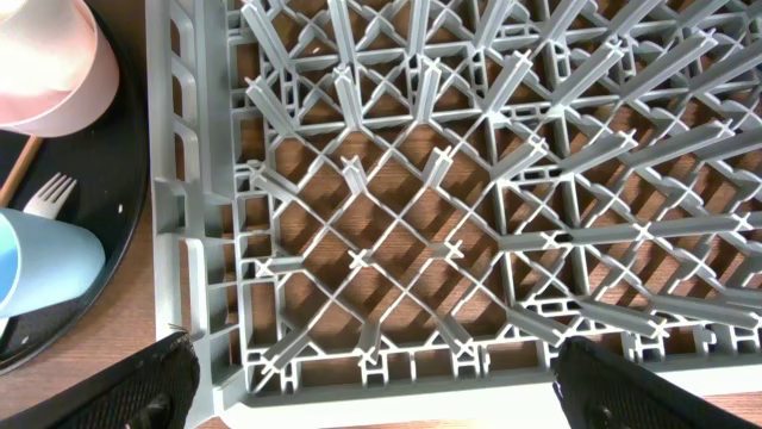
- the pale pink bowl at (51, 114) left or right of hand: left
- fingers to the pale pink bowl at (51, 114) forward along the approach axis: 7.8 inches
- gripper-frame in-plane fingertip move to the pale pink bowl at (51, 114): left by 9.0 inches / up by 0.9 inches
